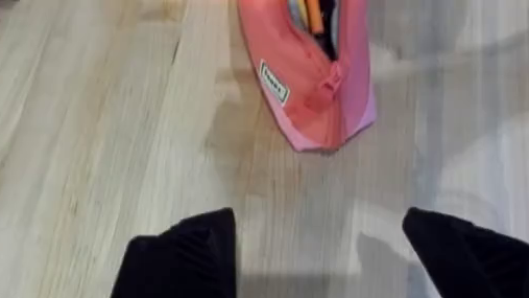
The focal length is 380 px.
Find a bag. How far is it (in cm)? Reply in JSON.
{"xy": [315, 88], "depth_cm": 26.8}
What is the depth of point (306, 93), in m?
0.28
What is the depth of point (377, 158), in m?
0.33
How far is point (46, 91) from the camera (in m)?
0.37
